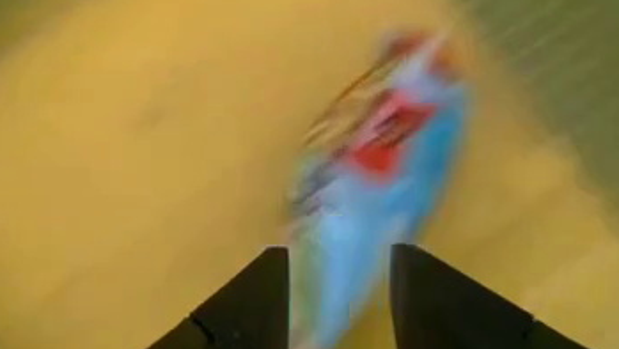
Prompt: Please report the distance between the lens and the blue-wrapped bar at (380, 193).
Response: Approximately 16.0 cm.

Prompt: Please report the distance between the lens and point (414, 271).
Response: Approximately 9.3 cm.

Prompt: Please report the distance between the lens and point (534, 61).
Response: Approximately 18.3 cm.

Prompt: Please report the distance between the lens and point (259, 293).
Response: Approximately 8.2 cm.

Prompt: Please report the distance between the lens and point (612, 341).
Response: Approximately 17.7 cm.

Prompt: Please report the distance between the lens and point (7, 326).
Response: Approximately 18.9 cm.

